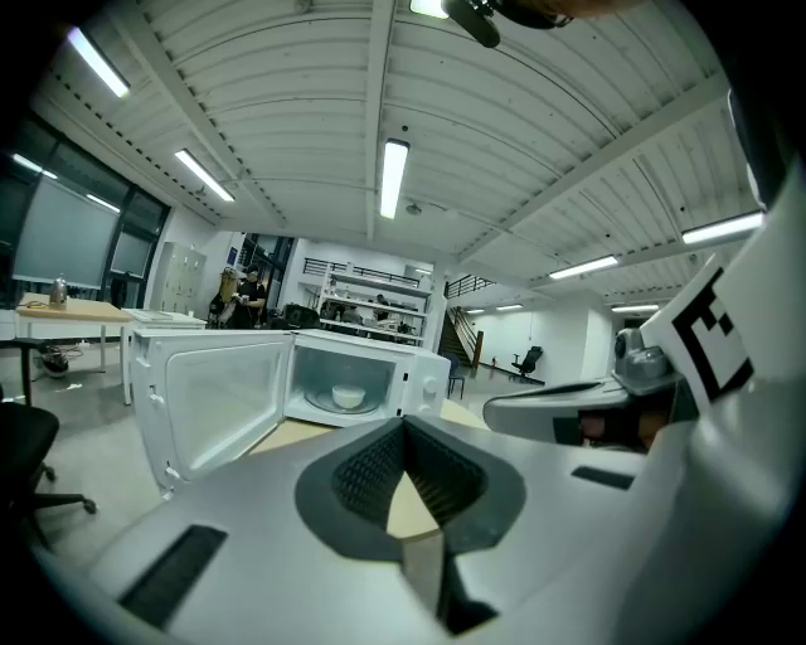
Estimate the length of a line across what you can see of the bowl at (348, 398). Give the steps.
Physical size ≈ 8.9 cm
Edge pixels: (333, 395), (363, 399)
Size in pixels = √((363 - 333)² + (399 - 395)²) = 30 px
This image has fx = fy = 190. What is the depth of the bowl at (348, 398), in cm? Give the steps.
Depth = focal length × physical size / size in pixels = 190 × 8.9 / 30 = 56.4 cm
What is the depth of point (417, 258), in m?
3.800
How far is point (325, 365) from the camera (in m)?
0.719
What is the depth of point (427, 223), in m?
2.960
